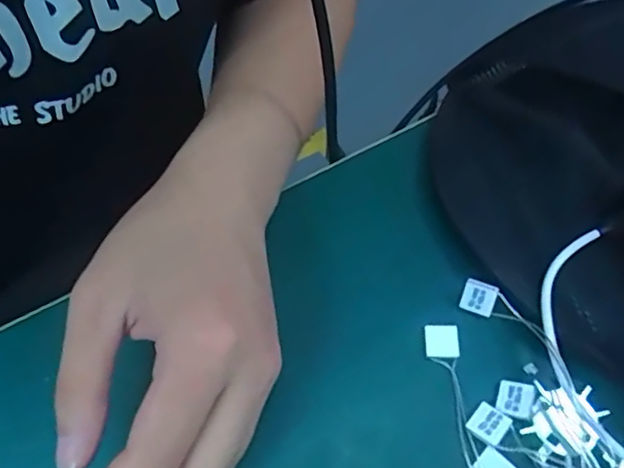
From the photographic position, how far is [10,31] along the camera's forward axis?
0.840 feet

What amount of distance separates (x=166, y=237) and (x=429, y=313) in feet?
0.467

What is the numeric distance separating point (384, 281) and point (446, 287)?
0.108 ft

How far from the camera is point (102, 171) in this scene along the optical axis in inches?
16.68

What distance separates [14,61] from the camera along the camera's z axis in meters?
0.269

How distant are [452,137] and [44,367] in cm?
24.2

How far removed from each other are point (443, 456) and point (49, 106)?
25.1 centimetres

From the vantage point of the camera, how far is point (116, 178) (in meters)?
0.423

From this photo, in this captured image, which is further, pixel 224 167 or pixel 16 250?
pixel 16 250

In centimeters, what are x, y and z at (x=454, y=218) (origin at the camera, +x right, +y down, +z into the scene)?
(7.3, -0.8, 31.0)

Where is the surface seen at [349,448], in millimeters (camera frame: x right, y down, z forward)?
(18, 101, 282)

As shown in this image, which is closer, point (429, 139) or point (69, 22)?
point (69, 22)

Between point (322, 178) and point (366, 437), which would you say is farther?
point (322, 178)

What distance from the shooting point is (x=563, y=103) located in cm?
34.2

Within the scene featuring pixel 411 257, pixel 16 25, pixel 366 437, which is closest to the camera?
pixel 16 25

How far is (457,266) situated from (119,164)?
0.249 meters

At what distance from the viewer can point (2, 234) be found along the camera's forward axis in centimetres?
41.5

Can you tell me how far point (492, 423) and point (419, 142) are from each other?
154 mm

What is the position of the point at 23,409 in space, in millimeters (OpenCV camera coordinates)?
(-136, 82, 278)

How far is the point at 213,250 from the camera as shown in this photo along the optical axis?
0.743 feet

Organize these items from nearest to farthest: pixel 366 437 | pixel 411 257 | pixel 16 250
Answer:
1. pixel 366 437
2. pixel 411 257
3. pixel 16 250

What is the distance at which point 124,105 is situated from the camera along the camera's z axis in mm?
417

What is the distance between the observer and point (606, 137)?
334 mm
